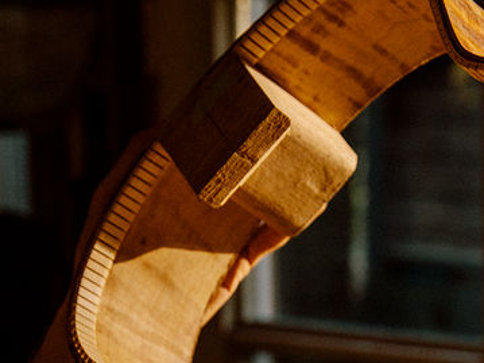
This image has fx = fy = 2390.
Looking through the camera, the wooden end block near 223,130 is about 1.24 meters away.
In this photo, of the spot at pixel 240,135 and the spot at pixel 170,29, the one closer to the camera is the spot at pixel 240,135.
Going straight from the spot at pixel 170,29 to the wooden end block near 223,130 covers 1.42 meters.
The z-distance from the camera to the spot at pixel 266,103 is 1.23 meters.
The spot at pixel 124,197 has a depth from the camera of 1.28 meters.
